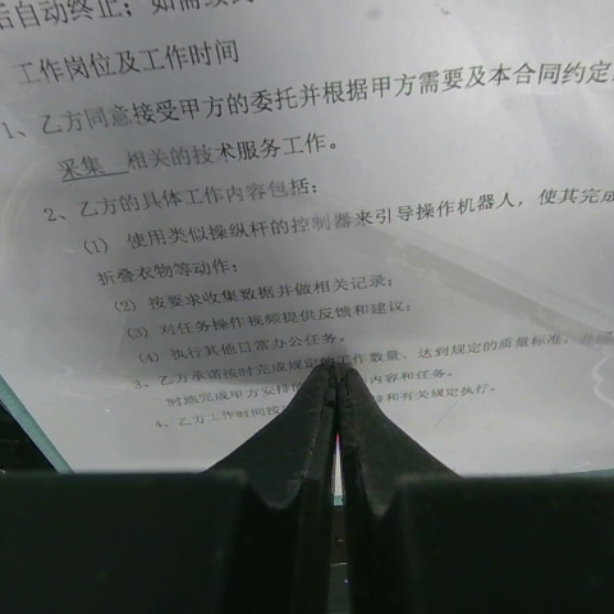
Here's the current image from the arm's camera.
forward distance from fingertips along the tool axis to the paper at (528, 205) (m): 0.009
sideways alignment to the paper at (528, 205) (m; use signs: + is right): 0.041
